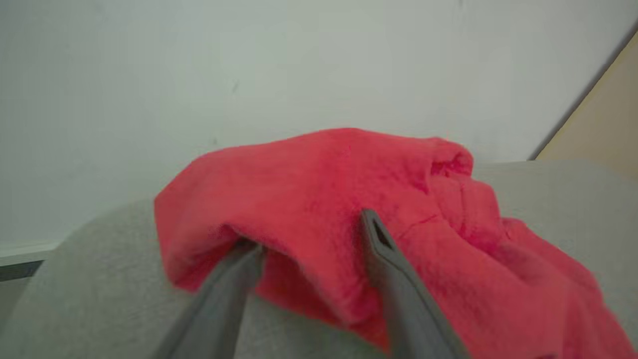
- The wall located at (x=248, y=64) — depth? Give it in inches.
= 13.1
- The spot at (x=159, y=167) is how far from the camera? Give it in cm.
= 37.6
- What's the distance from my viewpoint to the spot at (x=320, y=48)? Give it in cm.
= 35.3
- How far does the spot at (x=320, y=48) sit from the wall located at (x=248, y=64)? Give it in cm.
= 10.8
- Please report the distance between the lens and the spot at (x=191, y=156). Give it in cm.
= 38.5
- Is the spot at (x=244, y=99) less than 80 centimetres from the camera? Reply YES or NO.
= YES
